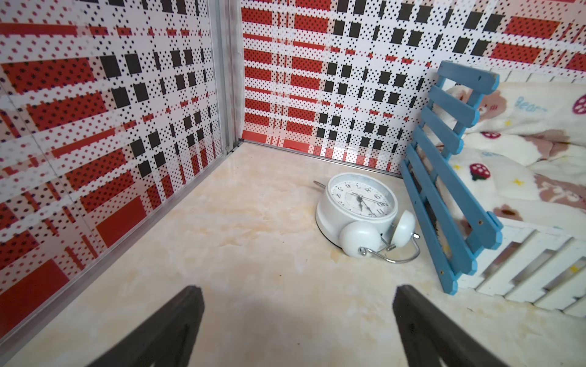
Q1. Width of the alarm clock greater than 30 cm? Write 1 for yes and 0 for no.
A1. 0

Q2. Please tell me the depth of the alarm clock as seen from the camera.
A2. roughly 28.2 cm

